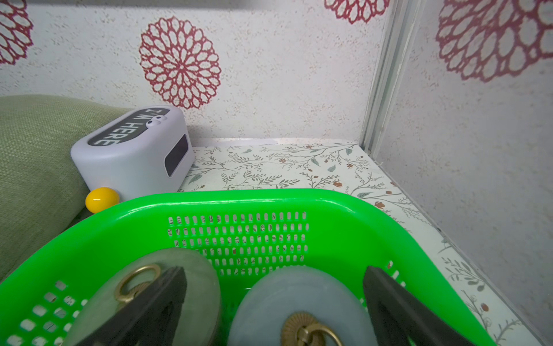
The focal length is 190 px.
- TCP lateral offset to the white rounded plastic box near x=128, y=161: Left by 18.1cm.
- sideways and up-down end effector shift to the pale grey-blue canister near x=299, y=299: Right by 1.4cm, down by 2.4cm.
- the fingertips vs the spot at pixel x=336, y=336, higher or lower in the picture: Higher.
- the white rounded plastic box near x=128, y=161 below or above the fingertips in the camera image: Above.
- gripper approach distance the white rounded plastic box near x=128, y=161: 15.3cm.
